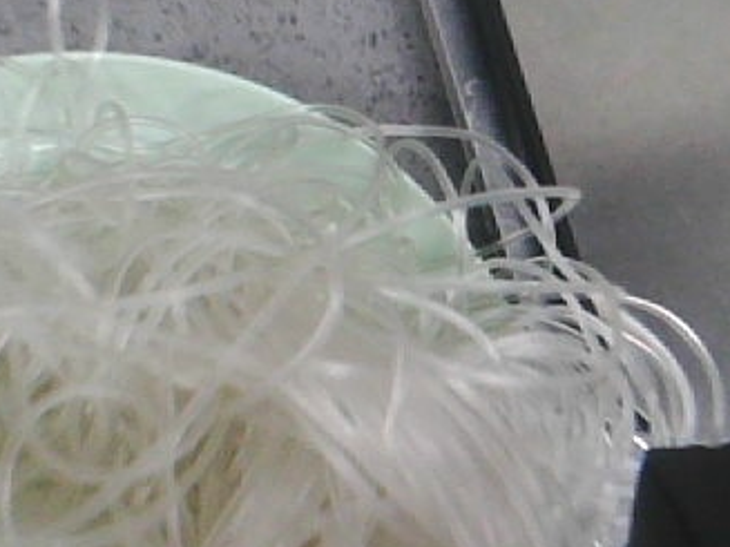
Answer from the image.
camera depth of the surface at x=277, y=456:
15 centimetres
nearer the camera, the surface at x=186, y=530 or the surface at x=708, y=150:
The surface at x=186, y=530
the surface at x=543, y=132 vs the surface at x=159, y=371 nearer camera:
The surface at x=159, y=371
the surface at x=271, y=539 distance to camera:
15 centimetres
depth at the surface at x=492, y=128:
24 centimetres
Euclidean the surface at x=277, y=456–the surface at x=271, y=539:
1 centimetre
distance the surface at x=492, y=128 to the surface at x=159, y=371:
11 centimetres
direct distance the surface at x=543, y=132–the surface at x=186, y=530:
11 centimetres
